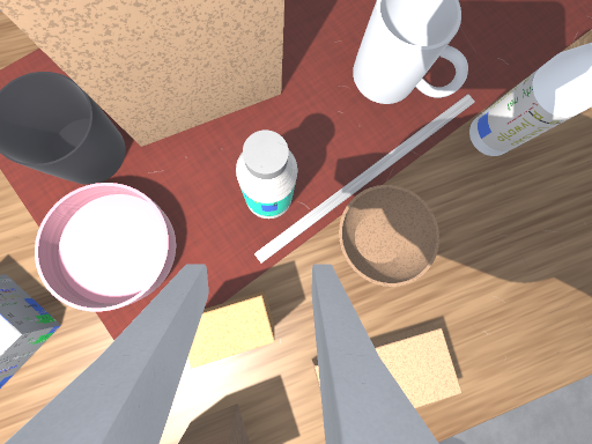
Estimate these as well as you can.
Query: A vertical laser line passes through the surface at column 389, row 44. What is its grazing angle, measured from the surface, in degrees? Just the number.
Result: 1
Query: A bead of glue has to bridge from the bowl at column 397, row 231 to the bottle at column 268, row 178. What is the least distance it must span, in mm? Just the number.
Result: 49
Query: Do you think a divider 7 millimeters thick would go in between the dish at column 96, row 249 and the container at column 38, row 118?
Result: Yes
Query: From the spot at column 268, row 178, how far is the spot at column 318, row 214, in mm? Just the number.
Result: 118
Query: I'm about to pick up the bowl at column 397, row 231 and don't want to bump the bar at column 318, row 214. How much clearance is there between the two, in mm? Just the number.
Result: 16
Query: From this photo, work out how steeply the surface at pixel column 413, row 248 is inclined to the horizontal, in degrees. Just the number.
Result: 50
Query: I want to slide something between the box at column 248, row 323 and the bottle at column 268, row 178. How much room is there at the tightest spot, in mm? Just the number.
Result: 71
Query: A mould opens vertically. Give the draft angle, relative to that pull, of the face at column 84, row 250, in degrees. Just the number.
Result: 90
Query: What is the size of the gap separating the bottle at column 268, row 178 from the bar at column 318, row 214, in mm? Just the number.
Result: 15
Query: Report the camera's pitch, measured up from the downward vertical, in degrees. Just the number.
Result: 10
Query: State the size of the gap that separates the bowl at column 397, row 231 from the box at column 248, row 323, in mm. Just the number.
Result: 78
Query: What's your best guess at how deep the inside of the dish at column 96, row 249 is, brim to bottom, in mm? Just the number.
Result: 25
